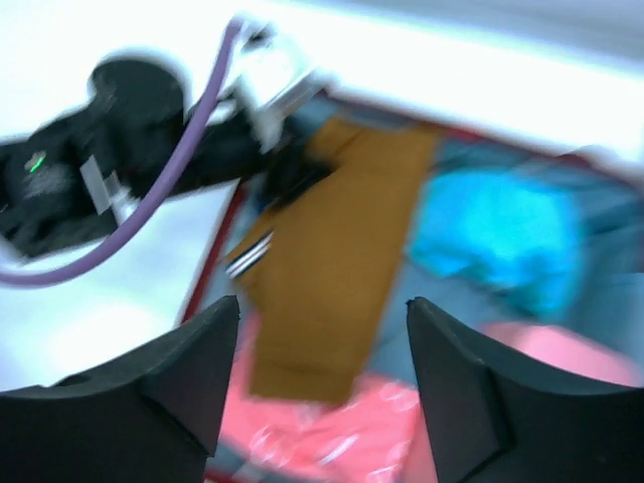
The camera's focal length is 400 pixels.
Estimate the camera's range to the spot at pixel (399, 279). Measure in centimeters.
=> 41.5 centimeters.
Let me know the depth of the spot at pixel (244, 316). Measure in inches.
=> 17.2 inches.
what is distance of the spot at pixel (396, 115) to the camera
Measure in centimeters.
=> 44.0 centimeters.
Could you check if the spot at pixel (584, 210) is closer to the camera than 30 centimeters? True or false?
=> False.
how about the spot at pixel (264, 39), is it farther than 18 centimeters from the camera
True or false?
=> True.
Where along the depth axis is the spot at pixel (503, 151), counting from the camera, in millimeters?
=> 416 millimeters.
